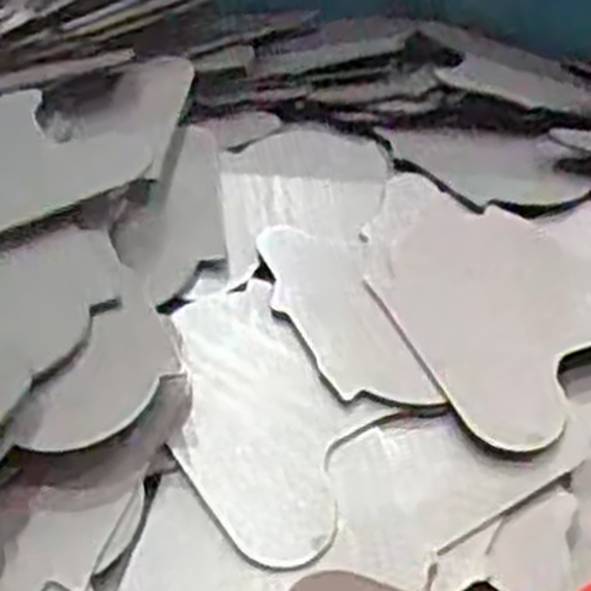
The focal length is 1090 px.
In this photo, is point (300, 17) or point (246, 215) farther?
point (300, 17)

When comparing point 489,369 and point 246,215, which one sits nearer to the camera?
point 489,369

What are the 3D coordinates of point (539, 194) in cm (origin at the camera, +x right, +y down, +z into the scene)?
(13.4, -5.5, 61.7)

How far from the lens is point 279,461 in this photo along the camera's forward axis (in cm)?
47.5

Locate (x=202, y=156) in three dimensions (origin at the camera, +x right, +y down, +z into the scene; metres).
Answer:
(-0.054, -0.081, 0.636)

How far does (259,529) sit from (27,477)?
0.341 feet

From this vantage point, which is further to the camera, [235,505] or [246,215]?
[246,215]

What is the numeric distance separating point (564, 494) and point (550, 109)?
28.8cm

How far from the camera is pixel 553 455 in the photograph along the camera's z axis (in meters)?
0.479

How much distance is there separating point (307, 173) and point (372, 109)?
88mm

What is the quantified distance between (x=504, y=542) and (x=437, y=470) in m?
0.042

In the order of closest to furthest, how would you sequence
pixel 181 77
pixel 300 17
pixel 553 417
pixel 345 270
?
pixel 553 417, pixel 345 270, pixel 181 77, pixel 300 17

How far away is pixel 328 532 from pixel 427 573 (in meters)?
0.043

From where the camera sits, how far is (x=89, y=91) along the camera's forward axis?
0.671m

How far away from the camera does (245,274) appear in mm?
569

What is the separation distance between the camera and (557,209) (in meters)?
0.608

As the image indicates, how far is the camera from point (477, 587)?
17.15 inches

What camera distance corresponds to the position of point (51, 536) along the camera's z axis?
44.9 centimetres

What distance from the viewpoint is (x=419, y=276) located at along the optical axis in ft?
1.865

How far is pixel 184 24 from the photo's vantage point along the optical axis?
2.438 feet

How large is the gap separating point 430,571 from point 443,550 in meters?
0.011

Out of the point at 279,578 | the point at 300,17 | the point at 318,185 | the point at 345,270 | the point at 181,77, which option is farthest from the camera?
the point at 300,17

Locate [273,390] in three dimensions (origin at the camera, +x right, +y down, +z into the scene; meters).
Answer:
(-0.010, 0.044, 0.505)
